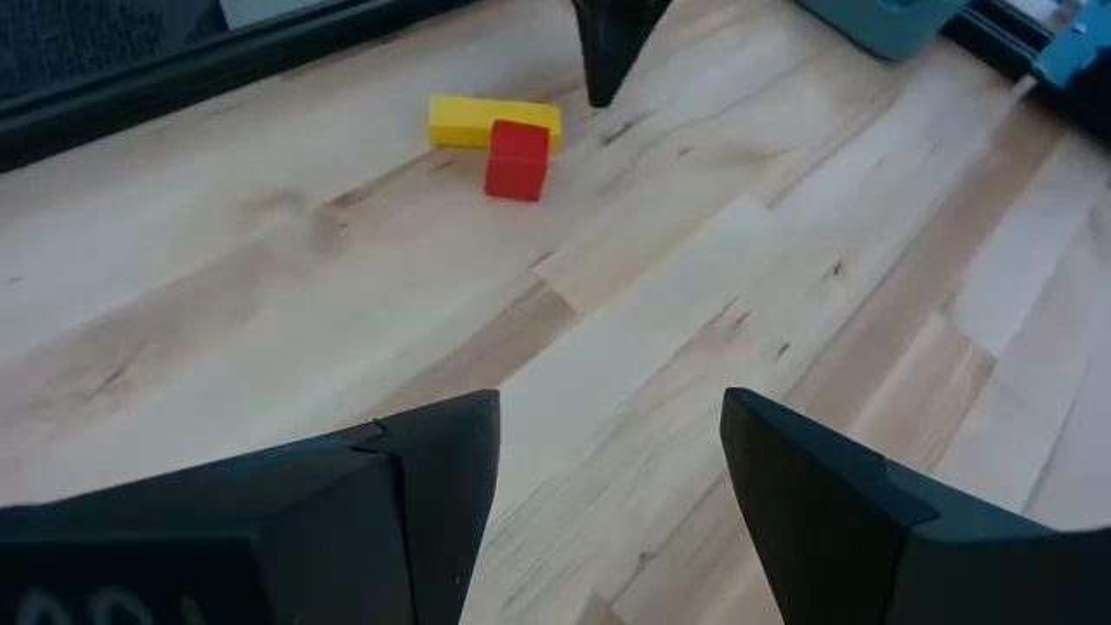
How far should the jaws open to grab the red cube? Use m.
I'd put it at 0.031 metres.
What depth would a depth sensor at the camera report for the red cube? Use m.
0.299 metres from the camera.
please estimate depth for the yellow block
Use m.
Close to 0.313 metres.
